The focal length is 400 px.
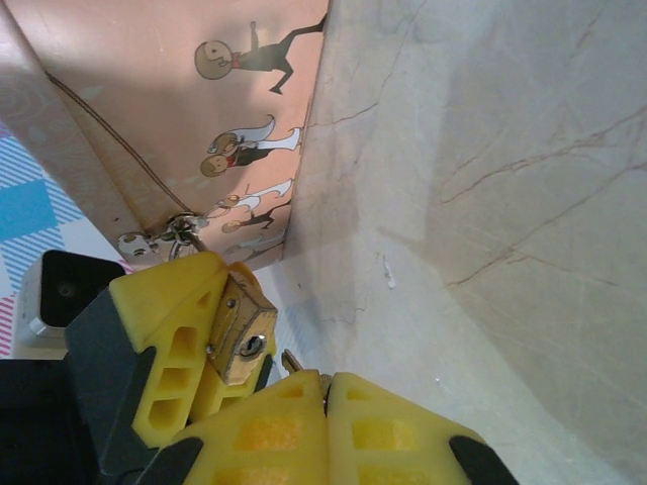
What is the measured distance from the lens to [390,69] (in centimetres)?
9.1

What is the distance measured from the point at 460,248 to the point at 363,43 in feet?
0.18

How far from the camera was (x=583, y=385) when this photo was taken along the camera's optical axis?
0.07 meters

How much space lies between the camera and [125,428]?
0.12m

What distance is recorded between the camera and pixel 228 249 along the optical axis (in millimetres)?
225

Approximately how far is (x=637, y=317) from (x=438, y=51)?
0.06 meters

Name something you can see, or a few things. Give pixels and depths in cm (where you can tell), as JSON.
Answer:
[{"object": "key", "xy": [290, 358]}, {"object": "small brass padlock", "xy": [244, 334], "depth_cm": 12.4}]

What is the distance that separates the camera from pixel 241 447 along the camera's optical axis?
0.07m

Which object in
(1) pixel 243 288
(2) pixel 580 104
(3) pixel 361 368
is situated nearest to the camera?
(2) pixel 580 104

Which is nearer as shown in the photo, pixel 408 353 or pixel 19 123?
pixel 19 123

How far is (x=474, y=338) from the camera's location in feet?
0.32

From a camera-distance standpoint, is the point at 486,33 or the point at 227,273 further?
the point at 227,273

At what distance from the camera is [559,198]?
6.2 centimetres

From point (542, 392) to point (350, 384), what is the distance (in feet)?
0.13

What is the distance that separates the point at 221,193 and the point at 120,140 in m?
0.05

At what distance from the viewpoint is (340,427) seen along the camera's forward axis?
2.61 inches

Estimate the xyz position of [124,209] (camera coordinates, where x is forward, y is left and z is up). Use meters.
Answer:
(0.147, 0.072, 0.013)

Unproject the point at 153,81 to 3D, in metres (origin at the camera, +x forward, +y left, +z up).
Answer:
(0.107, 0.045, 0.044)
